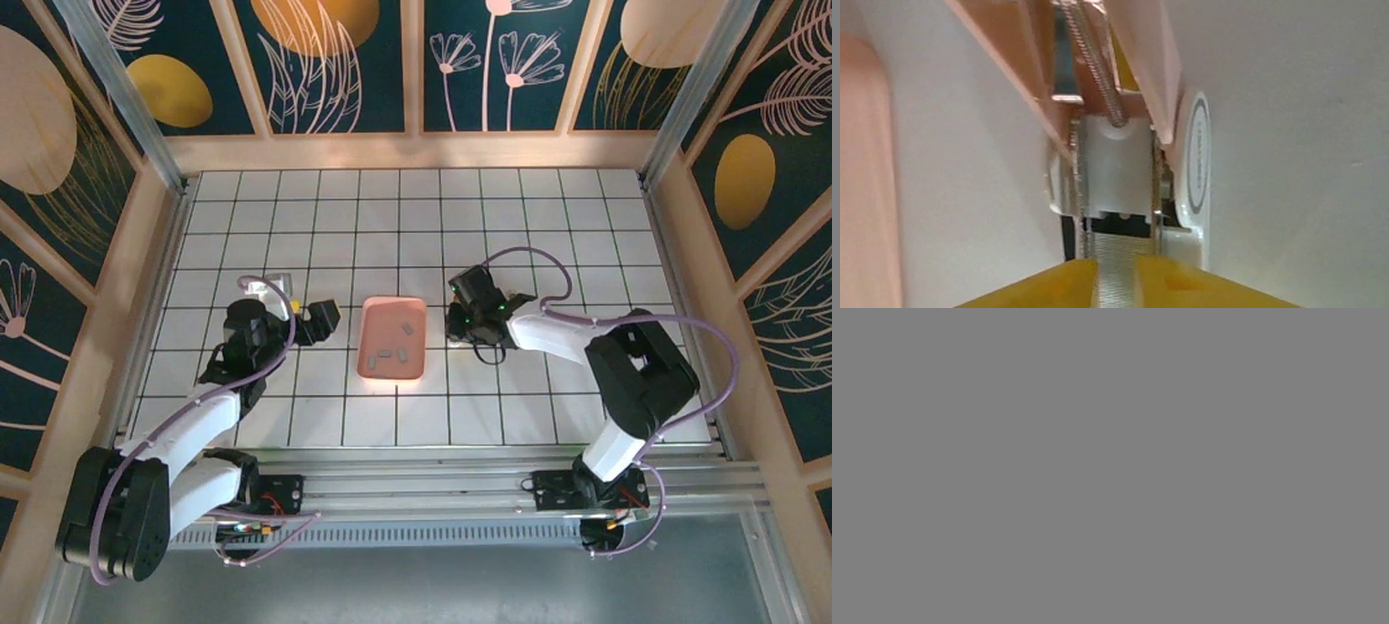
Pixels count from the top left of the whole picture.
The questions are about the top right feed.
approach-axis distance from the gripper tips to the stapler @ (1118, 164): 0.012 m
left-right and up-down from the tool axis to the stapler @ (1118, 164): 0.000 m to the right, 0.017 m up
